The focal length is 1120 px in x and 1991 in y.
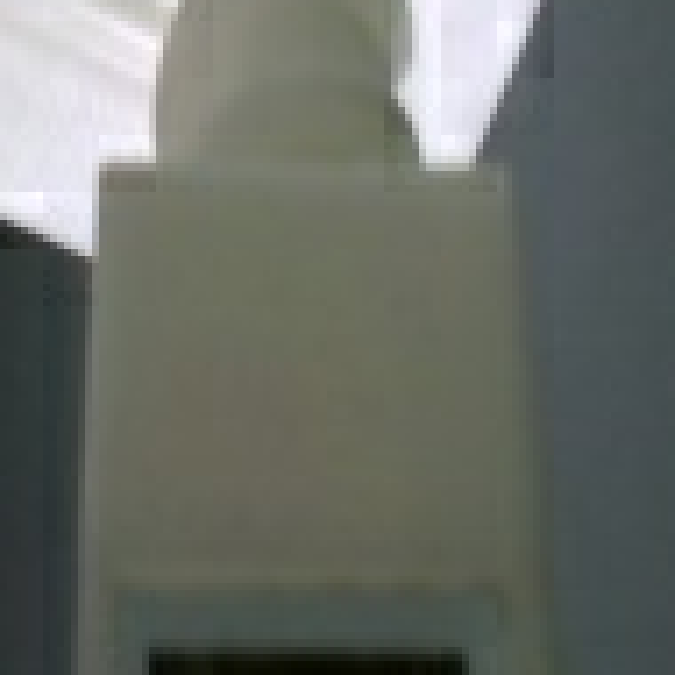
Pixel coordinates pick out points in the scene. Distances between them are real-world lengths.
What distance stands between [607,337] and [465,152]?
0.235 feet

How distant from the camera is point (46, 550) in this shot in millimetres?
236

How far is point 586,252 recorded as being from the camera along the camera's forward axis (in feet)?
0.698

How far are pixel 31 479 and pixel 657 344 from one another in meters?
0.125

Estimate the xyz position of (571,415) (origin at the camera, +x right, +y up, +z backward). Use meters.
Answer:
(0.046, -0.009, -0.231)

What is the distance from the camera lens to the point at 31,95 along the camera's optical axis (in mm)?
150

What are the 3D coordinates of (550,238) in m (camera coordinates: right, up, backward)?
(0.039, 0.010, -0.211)

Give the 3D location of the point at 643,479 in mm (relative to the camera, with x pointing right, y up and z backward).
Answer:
(62, -16, -240)

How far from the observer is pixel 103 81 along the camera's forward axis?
0.151 meters

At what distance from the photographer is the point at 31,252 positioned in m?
0.202

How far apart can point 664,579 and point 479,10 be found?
12.9 centimetres

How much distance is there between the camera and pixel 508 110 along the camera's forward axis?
19.8 cm

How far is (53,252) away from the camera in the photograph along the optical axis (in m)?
0.202

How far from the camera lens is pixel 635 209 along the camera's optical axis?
0.209m

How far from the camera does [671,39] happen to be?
0.637ft
